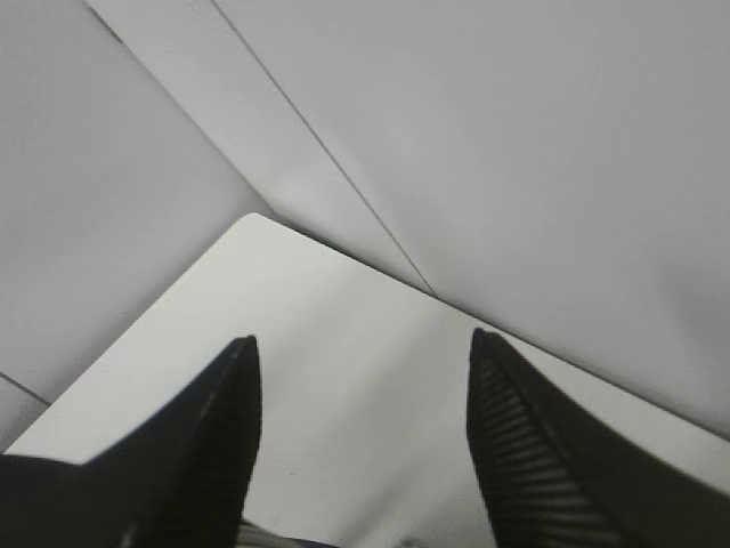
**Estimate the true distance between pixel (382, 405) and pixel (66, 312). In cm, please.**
Approx. 51.9 centimeters.

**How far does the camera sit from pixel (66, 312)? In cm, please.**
Approx. 71.3 centimeters.

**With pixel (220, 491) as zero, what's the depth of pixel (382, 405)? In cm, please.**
Approx. 28.2 centimeters.

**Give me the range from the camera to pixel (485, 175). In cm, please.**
Approx. 22.7 centimeters.

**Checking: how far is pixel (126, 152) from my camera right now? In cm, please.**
Approx. 69.3 centimeters.

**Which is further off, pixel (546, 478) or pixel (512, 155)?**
Pixel (512, 155).

